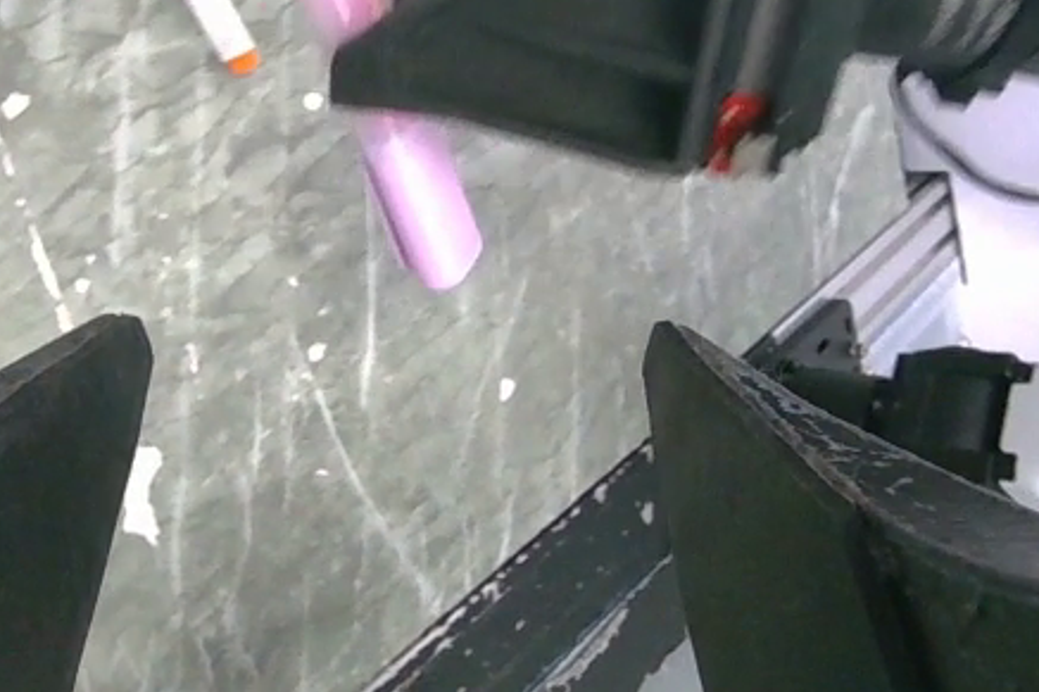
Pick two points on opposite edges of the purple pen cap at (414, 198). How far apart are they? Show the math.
Physical size ≈ 2.1 cm
Opposite edges: (381, 211), (459, 182)
Size in the image = sqrt((459 - 381)^2 + (211 - 182)^2) = 83 px
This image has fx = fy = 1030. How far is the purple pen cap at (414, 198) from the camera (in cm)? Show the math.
Distance from the camera = focal length * physical size / size in the image = 1030 * 2.1 / 83 = 26.1 cm
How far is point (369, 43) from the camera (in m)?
0.22
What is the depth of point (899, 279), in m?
0.73
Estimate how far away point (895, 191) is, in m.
0.73
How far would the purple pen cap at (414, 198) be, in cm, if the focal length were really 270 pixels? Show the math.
Distance from the camera = focal length * physical size / size in the image = 270 * 2.1 / 83 = 6.8 cm
